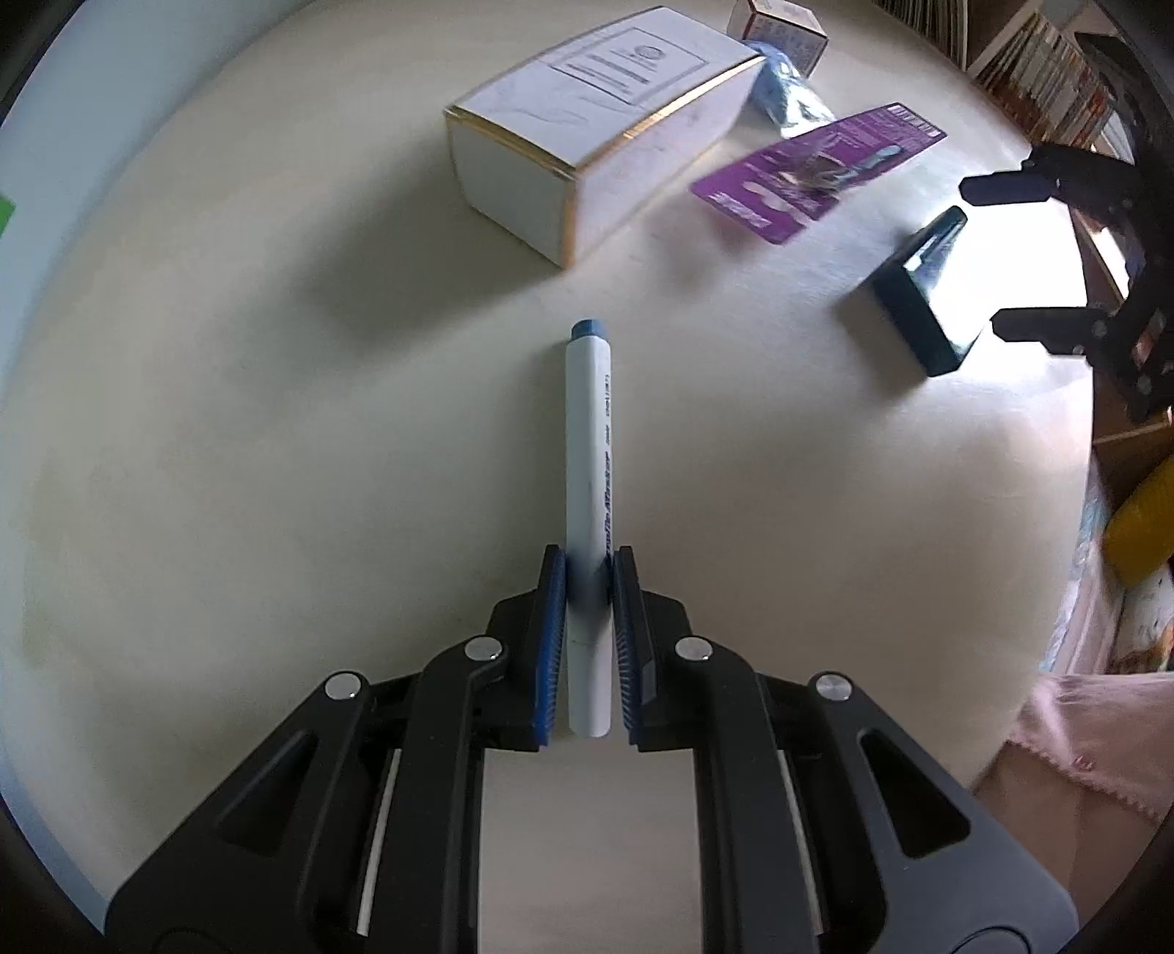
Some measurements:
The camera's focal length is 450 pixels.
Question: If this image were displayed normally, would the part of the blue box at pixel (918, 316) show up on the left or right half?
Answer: Right.

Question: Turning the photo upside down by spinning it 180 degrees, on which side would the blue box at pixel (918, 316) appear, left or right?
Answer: Left.

